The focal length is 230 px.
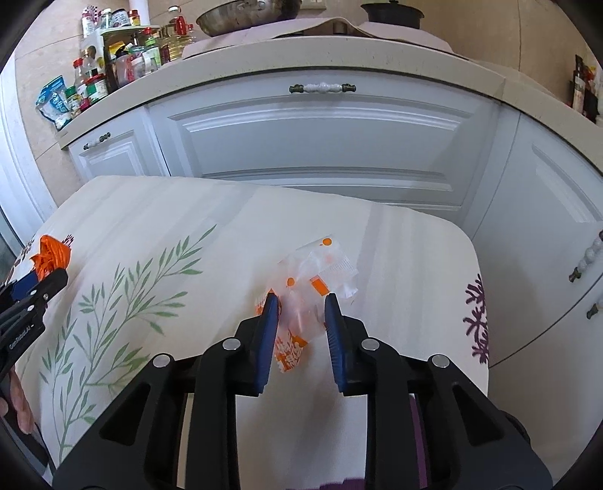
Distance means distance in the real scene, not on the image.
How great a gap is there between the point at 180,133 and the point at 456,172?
65.1 centimetres

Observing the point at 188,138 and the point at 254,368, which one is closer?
the point at 254,368

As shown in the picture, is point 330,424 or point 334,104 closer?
point 330,424

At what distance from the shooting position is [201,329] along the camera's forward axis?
0.448 feet

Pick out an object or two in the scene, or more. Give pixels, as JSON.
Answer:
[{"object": "clear wrapper", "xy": [314, 274]}]

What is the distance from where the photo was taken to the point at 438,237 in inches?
7.18

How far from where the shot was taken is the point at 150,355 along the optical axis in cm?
12.0

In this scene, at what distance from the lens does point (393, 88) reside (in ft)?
1.108

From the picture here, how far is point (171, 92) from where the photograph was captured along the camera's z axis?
348mm

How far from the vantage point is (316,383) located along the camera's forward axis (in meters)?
0.111

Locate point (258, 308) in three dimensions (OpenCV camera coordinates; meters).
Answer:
(-0.028, 0.042, 0.142)

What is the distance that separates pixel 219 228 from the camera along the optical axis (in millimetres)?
207

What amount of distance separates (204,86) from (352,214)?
1.280ft

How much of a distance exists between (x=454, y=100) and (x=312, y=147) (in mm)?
327

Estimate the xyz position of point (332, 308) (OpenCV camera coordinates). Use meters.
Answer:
(0.013, 0.028, 0.098)

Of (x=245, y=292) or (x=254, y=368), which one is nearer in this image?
(x=254, y=368)

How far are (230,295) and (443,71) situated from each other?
48.9cm

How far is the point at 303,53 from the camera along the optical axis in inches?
11.70
